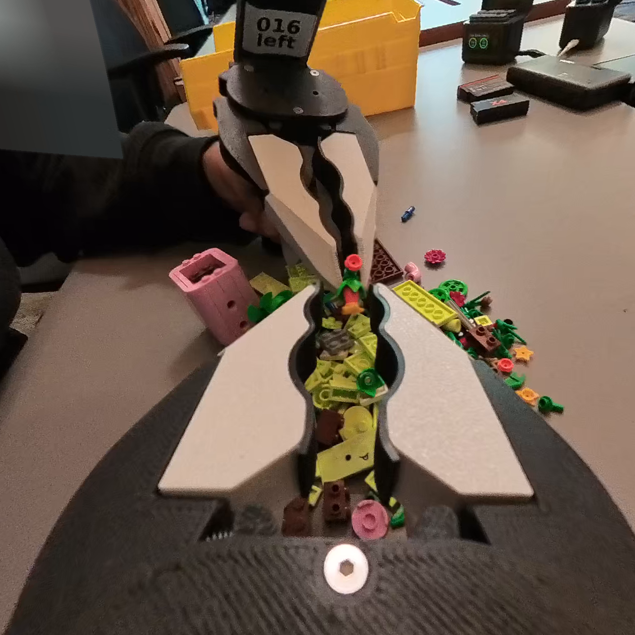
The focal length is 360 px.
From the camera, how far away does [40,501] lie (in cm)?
20.6

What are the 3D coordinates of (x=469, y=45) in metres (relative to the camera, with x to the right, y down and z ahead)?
(0.228, -0.405, 0.520)

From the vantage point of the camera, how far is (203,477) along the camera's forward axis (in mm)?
68

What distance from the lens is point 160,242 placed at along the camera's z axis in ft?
1.202

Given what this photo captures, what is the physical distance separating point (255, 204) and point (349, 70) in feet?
0.939

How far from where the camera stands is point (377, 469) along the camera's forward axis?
79 mm

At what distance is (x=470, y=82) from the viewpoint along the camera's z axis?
1.473ft

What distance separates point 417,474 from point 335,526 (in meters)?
0.115

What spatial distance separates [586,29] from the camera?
0.465 meters

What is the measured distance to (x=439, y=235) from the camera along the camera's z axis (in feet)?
0.920

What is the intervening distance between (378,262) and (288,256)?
7.9cm

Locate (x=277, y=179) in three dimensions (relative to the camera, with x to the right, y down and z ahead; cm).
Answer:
(-2.0, -7.1, 18.8)

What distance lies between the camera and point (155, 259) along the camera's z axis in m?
0.352

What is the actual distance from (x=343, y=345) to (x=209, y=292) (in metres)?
0.084

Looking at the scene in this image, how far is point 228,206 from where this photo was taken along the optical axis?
309 mm

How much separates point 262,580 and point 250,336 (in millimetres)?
63

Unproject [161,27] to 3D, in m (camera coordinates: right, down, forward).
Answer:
(-0.652, -1.232, 1.603)

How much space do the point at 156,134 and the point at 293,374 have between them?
12.60 inches
